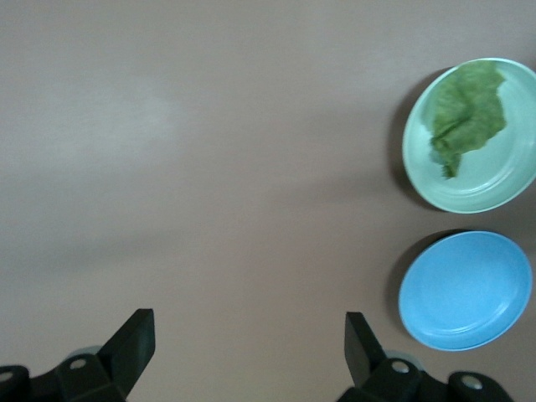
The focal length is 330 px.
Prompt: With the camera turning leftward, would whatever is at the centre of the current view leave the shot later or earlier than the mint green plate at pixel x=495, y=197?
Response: later

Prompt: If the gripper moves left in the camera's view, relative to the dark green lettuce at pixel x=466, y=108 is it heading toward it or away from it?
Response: away from it

